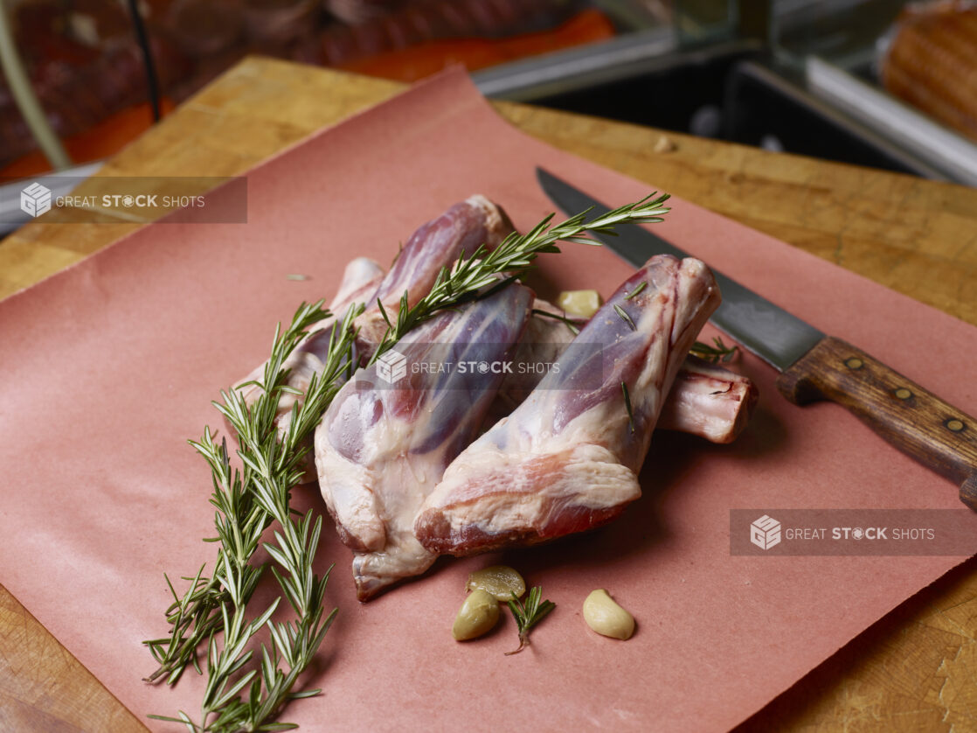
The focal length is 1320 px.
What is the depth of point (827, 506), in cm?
68.7
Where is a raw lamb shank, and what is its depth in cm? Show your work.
Pixel: (412, 431)
Opposite edges: (356, 592), (512, 284)
Size in the image = √((512 - 356)² + (592 - 284)²) = 345 px
Actual size ≈ 17.2 cm
Distance from the camera = focal length · actual size / size in the image = 1320 · 17.2 / 345 = 65.8 cm
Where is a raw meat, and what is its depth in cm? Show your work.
Pixel: (576, 422)
Opposite edges: (458, 554), (710, 273)
Size in the image = √((710 - 458)² + (554 - 273)²) = 377 px
Actual size ≈ 18.6 cm
Distance from the camera = focal length · actual size / size in the image = 1320 · 18.6 / 377 = 65.1 cm
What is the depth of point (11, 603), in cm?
67.4
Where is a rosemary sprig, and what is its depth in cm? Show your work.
Pixel: (511, 261)
Opposite edges: (373, 355), (667, 193)
Size in the image = √((667 - 373)² + (355 - 193)²) = 336 px
Actual size ≈ 17.7 cm
Distance from the camera = focal length · actual size / size in the image = 1320 · 17.7 / 336 = 69.5 cm
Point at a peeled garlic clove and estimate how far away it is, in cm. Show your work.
Pixel: (497, 582)
Opposite edges: (468, 577), (524, 585)
Size in the image = √((524 - 468)² + (585 - 577)²) = 57 px
Actual size ≈ 2.8 cm
Distance from the camera = focal length · actual size / size in the image = 1320 · 2.8 / 57 = 64.8 cm
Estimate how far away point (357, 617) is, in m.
0.65
